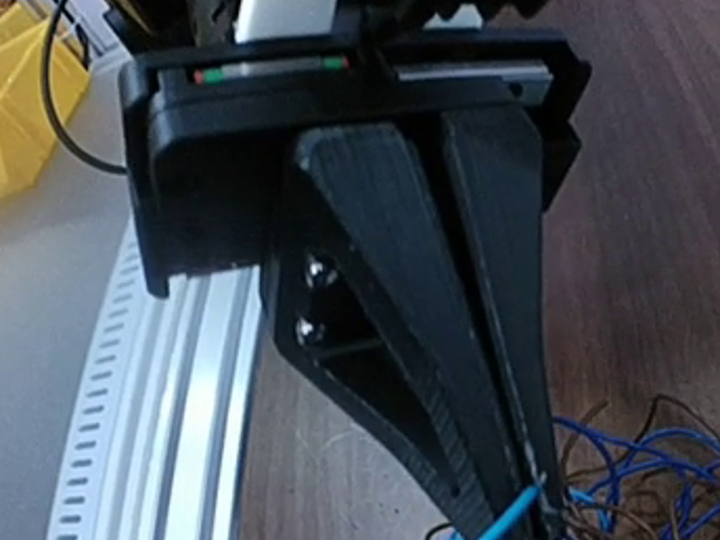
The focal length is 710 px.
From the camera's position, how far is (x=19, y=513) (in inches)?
14.66

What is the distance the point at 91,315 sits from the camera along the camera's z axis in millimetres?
444

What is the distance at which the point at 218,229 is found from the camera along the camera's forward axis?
0.136 m

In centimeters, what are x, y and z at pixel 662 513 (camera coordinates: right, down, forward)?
(10.7, 8.7, 22.7)

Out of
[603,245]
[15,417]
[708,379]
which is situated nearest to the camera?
[708,379]

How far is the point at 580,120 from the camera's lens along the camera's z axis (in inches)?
13.99

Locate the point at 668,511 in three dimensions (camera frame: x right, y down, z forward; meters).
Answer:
(0.109, 0.086, 0.226)

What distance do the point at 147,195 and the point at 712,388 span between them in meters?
0.217

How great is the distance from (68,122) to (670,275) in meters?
0.568

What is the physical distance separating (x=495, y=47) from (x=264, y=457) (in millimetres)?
232

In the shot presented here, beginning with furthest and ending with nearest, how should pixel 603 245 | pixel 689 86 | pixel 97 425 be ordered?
pixel 97 425, pixel 689 86, pixel 603 245

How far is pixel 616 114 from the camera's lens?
0.347 meters

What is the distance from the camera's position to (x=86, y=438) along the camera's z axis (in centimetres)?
38.0

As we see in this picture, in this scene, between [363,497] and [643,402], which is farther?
[363,497]

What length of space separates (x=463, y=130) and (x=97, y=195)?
1.515 feet

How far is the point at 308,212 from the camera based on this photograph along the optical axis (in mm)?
121

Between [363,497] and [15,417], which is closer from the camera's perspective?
[363,497]

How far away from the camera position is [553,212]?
32.8 cm

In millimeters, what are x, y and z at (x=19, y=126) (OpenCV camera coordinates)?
(-301, -127, 572)

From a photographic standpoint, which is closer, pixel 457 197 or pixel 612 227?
pixel 457 197

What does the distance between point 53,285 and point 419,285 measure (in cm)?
43.8

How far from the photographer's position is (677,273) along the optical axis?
0.280 m
